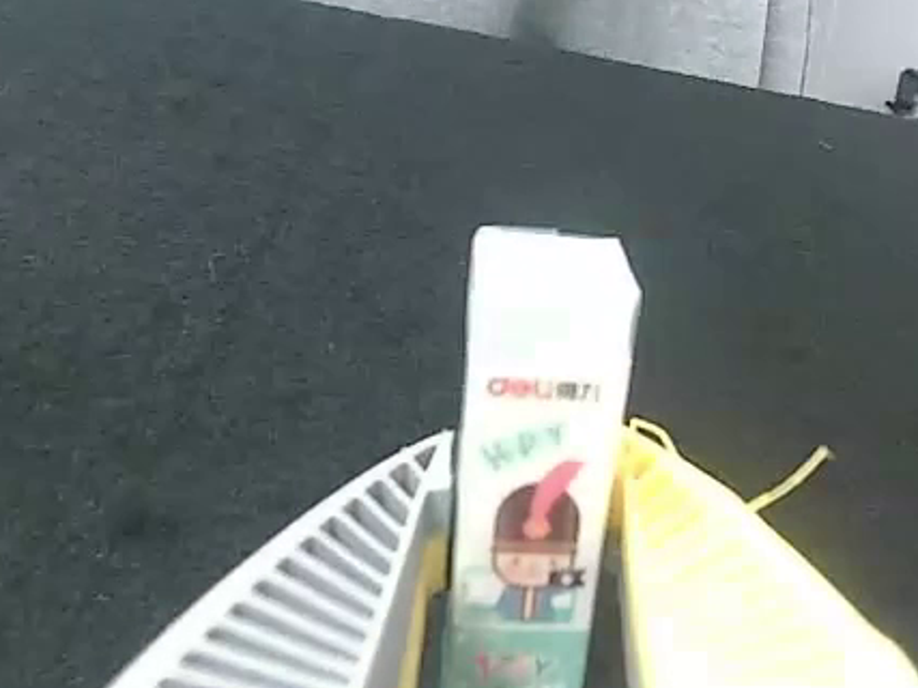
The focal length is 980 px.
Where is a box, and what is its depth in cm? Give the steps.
Pixel: (519, 551)
Edges: (456, 481), (608, 493)
Apparent size = sqrt((608 - 456)^2 + (493 - 481)^2) = 152 px
Physical size: about 1.8 cm
Distance = focal length * physical size / apparent size = 980 * 1.8 / 152 = 11.6 cm
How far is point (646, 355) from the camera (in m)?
0.304
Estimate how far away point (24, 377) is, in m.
0.255
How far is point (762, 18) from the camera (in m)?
0.632
